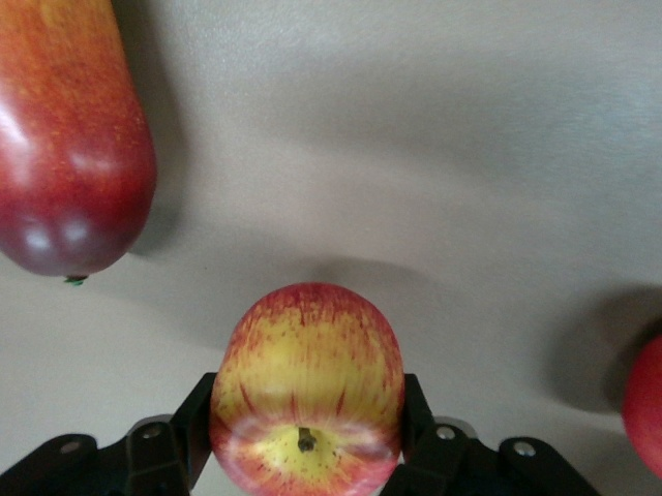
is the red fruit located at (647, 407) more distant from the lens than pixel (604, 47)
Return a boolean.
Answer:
True
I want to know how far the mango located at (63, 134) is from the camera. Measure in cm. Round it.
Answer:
12
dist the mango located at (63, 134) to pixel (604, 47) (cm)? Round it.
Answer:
19
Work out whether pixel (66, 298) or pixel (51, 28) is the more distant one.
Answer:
pixel (66, 298)
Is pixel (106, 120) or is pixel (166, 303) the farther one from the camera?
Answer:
pixel (166, 303)
